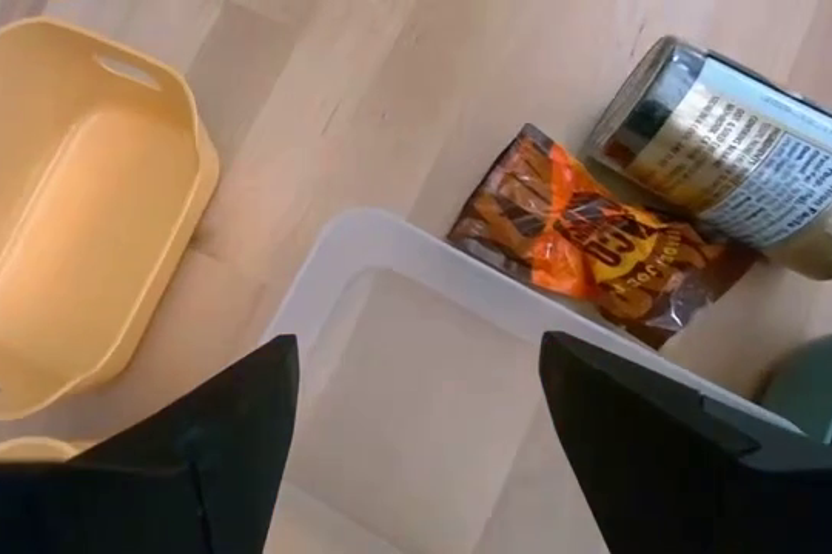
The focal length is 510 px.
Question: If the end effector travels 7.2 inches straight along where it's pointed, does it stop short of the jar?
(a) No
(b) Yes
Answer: a

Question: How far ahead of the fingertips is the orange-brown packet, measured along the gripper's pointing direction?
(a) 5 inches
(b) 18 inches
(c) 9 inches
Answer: a

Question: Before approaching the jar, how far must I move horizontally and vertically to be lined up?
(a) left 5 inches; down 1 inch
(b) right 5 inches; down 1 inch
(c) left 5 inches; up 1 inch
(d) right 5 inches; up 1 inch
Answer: d

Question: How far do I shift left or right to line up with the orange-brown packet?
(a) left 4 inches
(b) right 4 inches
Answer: b

